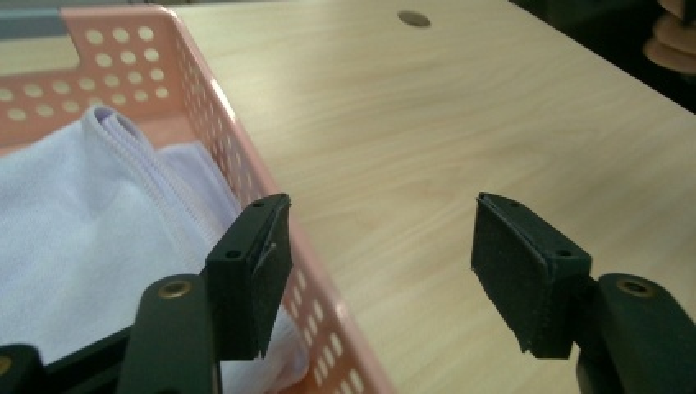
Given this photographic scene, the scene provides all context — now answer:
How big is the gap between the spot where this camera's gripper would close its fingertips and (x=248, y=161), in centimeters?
8.7

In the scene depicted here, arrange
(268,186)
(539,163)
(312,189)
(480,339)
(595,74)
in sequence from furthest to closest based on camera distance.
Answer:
(595,74)
(539,163)
(312,189)
(480,339)
(268,186)

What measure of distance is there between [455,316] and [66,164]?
0.805 ft

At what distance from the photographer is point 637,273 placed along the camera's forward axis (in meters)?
0.277

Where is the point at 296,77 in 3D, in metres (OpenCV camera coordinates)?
(-0.051, -0.120, 0.361)

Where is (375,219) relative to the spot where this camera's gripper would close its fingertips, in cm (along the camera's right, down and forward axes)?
(1.1, 1.0, 15.3)

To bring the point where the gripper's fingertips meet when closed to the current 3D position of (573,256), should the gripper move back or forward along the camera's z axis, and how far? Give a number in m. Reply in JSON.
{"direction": "back", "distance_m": 0.044}

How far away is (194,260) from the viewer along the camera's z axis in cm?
16.6

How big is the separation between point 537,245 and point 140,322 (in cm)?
7.5

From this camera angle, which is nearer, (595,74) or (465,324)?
(465,324)

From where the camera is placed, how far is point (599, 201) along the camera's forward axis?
32.5cm

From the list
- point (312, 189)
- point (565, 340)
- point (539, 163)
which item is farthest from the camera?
point (539, 163)

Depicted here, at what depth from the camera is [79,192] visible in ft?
0.623

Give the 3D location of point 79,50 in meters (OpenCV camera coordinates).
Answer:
(-0.176, -0.097, 0.232)

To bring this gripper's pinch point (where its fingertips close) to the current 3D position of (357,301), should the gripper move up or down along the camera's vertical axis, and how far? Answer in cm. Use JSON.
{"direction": "down", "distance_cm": 5.9}

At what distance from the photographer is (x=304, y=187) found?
0.272 meters

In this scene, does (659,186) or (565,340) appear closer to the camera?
(565,340)

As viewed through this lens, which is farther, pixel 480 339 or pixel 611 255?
pixel 611 255

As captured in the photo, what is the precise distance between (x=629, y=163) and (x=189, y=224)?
0.428 metres

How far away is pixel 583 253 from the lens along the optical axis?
0.070 metres

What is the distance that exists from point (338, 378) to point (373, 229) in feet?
0.423

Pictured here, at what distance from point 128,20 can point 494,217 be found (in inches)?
10.36

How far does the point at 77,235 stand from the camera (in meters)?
0.178

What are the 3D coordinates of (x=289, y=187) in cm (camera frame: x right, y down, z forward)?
(-4.3, -0.6, 27.0)

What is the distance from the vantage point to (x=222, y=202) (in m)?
0.210

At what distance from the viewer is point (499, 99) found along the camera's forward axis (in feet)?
1.332

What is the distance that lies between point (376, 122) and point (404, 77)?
3.69 inches
